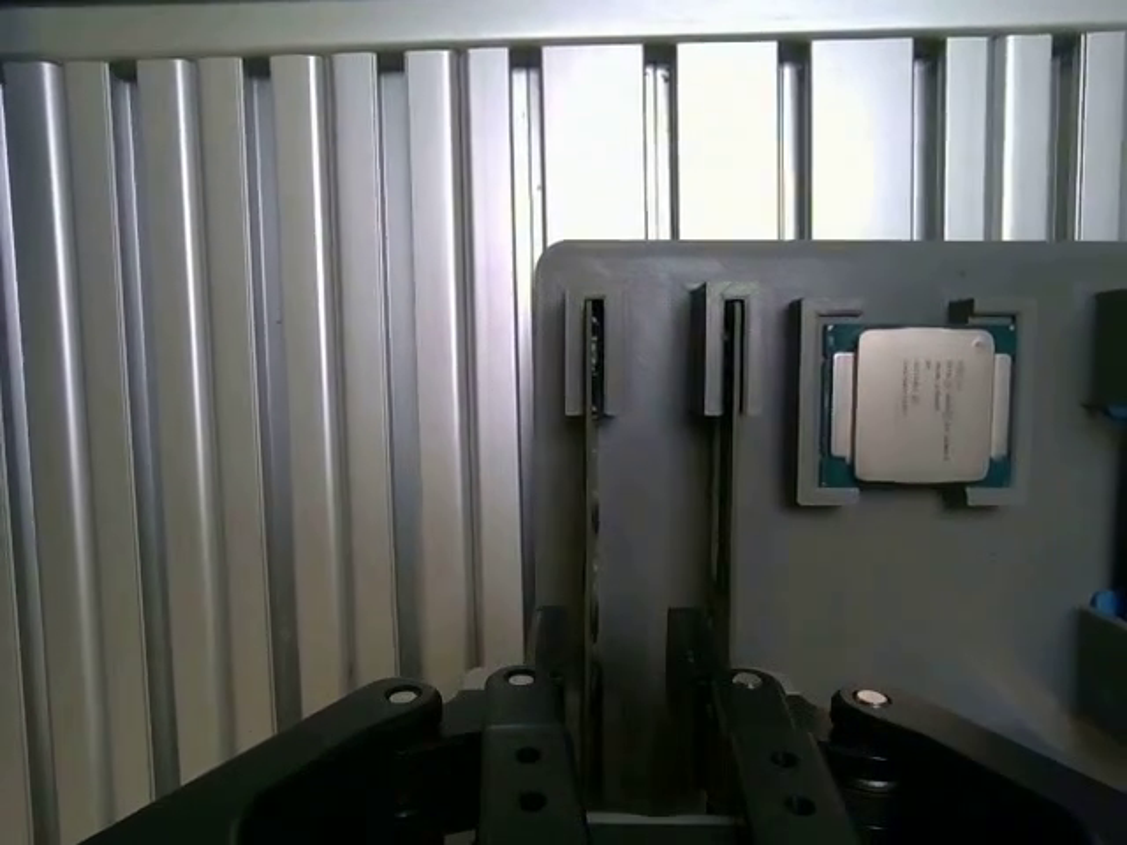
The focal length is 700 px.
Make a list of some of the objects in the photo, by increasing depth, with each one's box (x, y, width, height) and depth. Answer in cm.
1. black plastic part: [690, 282, 71, 135]; 17.8 cm
2. black plastic part: [564, 290, 61, 127]; 18.1 cm
3. silver CPU processor: [829, 327, 184, 157]; 18.6 cm
4. black plastic part: [947, 296, 94, 211]; 18.8 cm
5. black plastic part: [1090, 289, 37, 121]; 19.2 cm
6. black plastic part: [1076, 607, 51, 136]; 19.4 cm
7. gray plastic tray: [534, 243, 593, 554]; 20.3 cm

